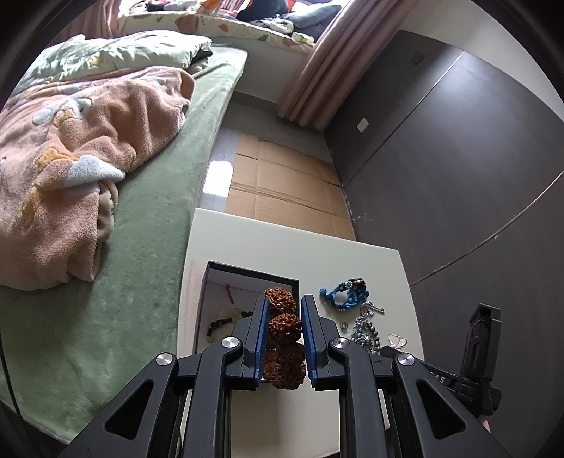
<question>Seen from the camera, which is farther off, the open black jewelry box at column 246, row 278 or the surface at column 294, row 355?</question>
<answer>open black jewelry box at column 246, row 278</answer>
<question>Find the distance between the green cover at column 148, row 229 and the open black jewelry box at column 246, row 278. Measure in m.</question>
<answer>0.15</answer>
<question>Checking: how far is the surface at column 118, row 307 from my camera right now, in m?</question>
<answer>0.18</answer>
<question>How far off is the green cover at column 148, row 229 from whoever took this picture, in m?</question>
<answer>0.25</answer>
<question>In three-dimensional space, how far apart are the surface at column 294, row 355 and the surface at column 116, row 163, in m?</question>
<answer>0.33</answer>
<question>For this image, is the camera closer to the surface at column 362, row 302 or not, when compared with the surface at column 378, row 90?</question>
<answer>yep</answer>
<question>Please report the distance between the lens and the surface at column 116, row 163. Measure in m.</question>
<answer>0.23</answer>
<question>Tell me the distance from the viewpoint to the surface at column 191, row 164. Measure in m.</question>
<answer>0.34</answer>
